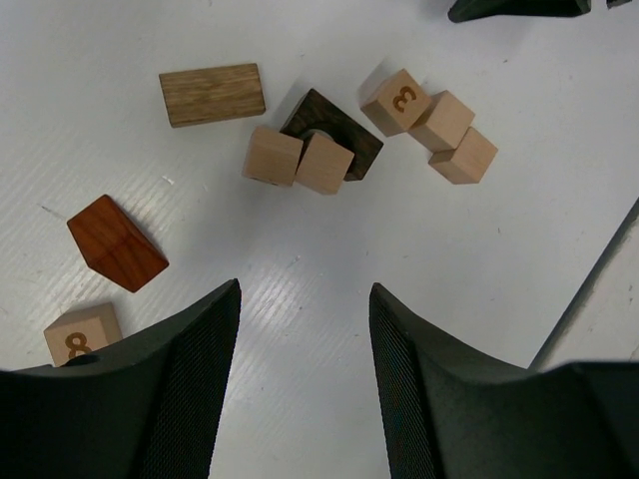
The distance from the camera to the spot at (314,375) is 29.3 cm.
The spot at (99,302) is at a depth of 24.5 cm.
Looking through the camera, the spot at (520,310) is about 34.2 cm away.
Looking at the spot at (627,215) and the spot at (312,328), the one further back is the spot at (627,215).
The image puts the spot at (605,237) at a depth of 36.1 cm.
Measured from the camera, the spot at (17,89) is 22.0 cm away.
